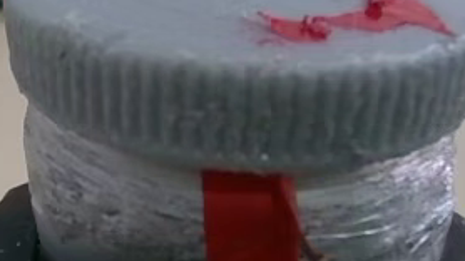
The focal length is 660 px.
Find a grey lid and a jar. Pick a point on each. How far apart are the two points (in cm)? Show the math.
Grey lid: at (143, 42), depth ≈ 5.4 cm
Jar: at (251, 79), depth ≈ 5.2 cm
Gap across the image ≈ 0.9 cm
Depth gap = 5.4 - 5.2 = 0.2 cm
Straight-line distance = √(gap across the image² + depth gap²) = √(0.9² + 0.2²) = 0.9 cm
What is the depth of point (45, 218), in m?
0.068
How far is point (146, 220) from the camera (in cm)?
5.9
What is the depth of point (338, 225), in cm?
5.8
